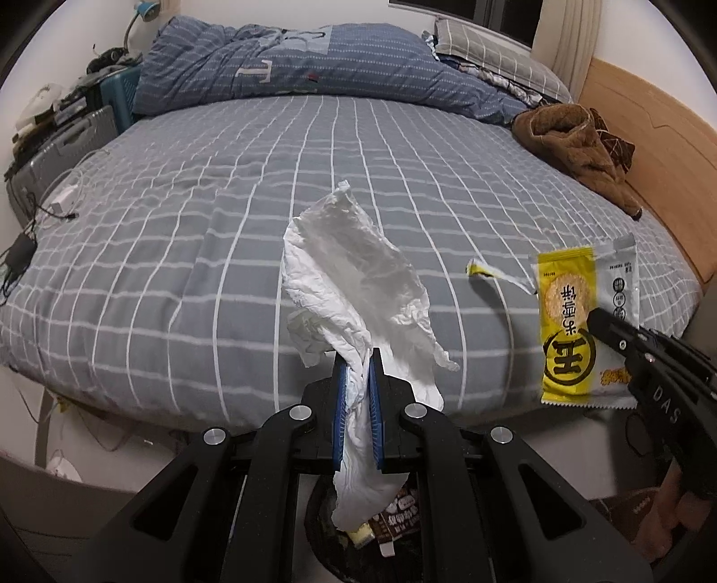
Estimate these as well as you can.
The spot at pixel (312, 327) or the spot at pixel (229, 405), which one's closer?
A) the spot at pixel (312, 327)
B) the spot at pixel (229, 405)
A)
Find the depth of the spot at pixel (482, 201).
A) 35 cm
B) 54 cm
A)
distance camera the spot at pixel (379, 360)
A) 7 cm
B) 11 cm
B)
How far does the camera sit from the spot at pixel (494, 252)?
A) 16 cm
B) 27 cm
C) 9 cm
B)
